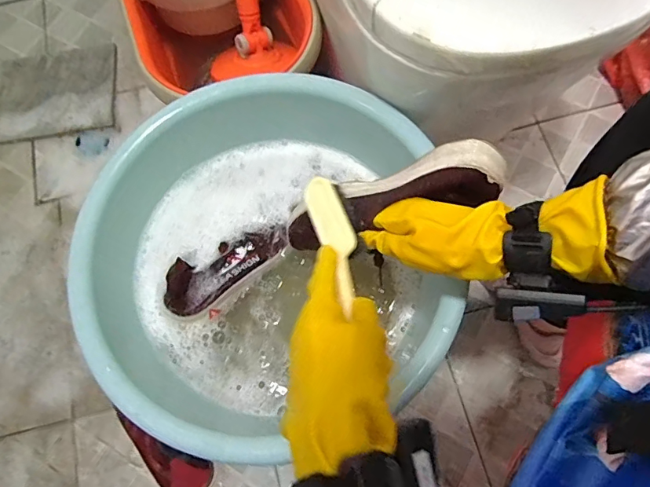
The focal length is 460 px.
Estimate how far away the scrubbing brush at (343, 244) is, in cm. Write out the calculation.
Edges: (307, 185), (352, 312)
Actual span parallel to the image plane ≈ 12.6 cm
Span in the image = √((352 - 307)² + (312 - 185)²) = 135 px
Distance = focal length · actual span / span in the image = 460 · 12.6 / 135 = 42.9 cm
